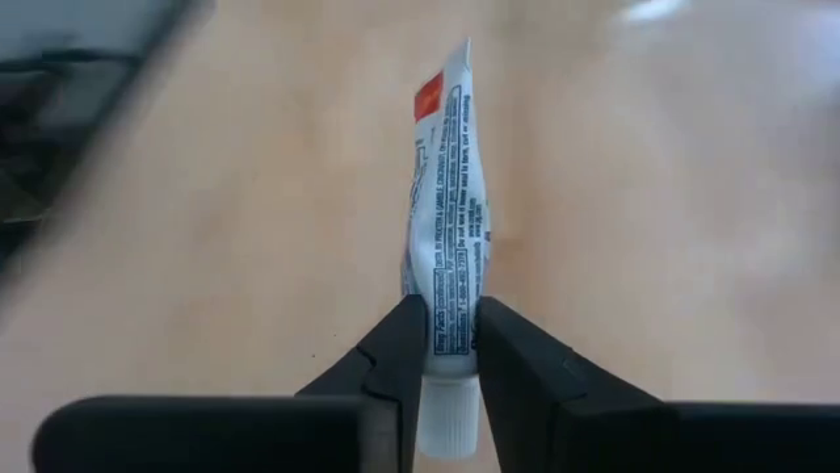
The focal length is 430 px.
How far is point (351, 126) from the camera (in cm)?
22.4
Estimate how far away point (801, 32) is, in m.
0.352
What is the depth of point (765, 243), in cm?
21.5
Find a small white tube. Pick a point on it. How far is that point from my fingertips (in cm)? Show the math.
Where the fingertips would meet: pixel (458, 312), depth ~ 10.9 cm
Small white tube: pixel (448, 242), depth ~ 10.2 cm
Forward = object depth - fingertip depth = 10.2 - 10.9 = -0.7 cm
Right of the fingertips ~ -0.3 cm
Down from the fingertips ~ -1.8 cm
Distance = sqrt(forward**2 + right**2 + down**2) = sqrt((-0.7)**2 + (-0.3)**2 + (-1.8)**2) = 2.0 cm
